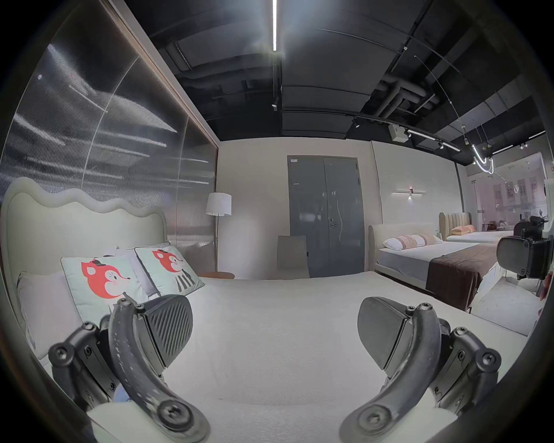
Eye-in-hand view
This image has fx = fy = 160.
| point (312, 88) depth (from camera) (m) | 1.71 |
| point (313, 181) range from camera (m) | 2.95 |
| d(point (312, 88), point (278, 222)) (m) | 2.22 |
